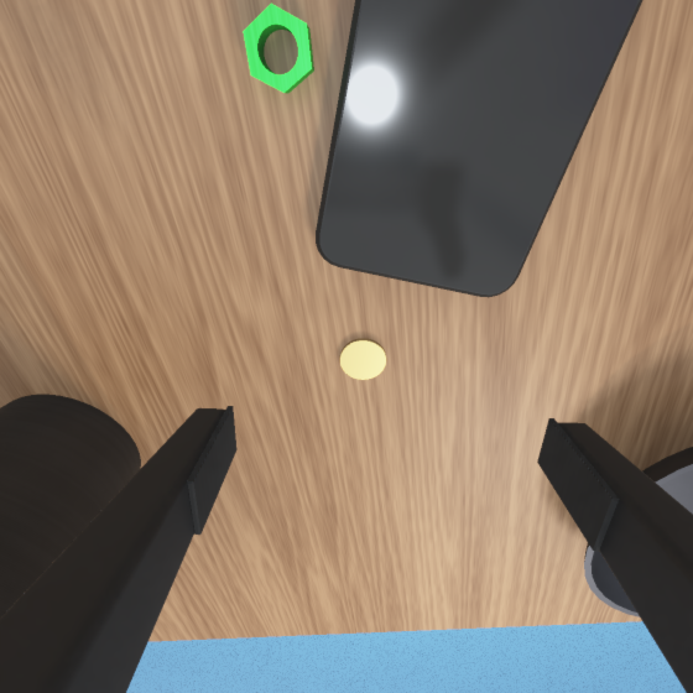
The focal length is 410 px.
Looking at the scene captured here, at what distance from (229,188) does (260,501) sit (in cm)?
14.8

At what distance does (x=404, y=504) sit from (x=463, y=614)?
0.365ft

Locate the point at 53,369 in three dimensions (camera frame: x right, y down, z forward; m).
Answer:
(-0.119, 0.009, 0.166)

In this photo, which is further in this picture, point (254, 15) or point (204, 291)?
point (204, 291)

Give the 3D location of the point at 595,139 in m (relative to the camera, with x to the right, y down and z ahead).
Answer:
(0.073, -0.061, 0.120)

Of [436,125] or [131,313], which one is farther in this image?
[131,313]

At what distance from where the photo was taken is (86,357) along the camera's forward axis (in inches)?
6.39

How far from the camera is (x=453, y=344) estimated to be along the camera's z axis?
0.156 metres

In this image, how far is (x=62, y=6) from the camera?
107 millimetres

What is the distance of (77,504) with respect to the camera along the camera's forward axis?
142 millimetres

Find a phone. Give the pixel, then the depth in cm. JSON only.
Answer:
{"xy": [459, 133], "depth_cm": 11.2}

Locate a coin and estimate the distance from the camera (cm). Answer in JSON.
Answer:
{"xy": [363, 359], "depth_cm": 15.8}

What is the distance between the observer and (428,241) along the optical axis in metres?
0.128

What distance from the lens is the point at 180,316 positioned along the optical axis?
152 millimetres

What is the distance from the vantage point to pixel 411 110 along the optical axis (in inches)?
4.33

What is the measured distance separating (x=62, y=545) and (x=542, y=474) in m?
0.192

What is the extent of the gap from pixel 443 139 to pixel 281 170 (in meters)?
0.049

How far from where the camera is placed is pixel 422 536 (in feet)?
0.708

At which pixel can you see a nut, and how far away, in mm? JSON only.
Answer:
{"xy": [258, 45], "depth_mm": 104}

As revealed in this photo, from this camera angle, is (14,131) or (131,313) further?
(131,313)
